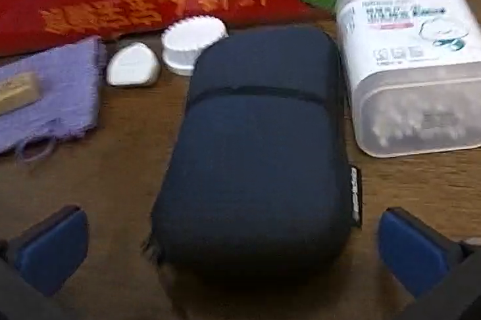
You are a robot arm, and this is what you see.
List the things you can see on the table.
There is a dark case, a clear container of small white items, a white ridged round item, a small white rounded item, a purple cloth with a tan block on it, and a red item with yellow characters.
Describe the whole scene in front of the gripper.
A dark zip-up style case lies on a brown wooden surface, between the two blue-padded fingers of a gripper. Around it are a clear plastic container with a printed label, small white items and a purple cloth. Something red with yellow writing runs along the back.
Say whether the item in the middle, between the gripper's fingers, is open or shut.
It is shut.
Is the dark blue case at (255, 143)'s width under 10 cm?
Yes
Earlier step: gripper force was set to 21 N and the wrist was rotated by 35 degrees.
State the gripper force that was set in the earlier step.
The gripper force was set to 21 N.
